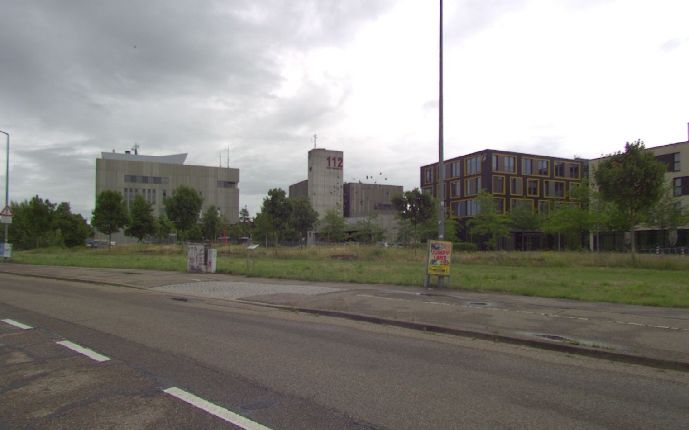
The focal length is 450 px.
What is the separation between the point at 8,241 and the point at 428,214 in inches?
2924

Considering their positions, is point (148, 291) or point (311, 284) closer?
point (148, 291)

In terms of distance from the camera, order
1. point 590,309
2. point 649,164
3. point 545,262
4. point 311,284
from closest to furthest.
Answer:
point 590,309
point 311,284
point 649,164
point 545,262

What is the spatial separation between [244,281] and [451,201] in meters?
67.9

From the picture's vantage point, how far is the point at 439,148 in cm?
1223

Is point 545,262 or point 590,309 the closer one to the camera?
point 590,309

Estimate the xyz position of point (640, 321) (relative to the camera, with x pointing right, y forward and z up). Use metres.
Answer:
(4.41, 6.86, -1.54)

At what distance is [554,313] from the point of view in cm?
769

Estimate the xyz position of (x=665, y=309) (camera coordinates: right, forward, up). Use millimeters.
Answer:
(5667, 8158, -1623)

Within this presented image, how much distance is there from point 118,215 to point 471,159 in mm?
53490

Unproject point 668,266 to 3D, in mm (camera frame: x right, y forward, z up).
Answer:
(14489, 20758, -2256)

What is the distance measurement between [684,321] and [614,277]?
34.3ft

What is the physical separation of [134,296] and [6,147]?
24.6m

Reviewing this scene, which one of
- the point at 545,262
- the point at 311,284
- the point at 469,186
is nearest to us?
the point at 311,284

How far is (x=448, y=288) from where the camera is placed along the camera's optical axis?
11.9m

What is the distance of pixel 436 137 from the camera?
12213mm

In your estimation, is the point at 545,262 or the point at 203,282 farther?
the point at 545,262

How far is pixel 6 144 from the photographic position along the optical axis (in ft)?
95.6

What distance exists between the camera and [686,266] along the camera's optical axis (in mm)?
20534

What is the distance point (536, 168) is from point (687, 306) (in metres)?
73.4

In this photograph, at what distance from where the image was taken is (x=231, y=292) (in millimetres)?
12430

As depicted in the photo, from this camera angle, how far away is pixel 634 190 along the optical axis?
22.4 m

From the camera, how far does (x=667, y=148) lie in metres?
57.9
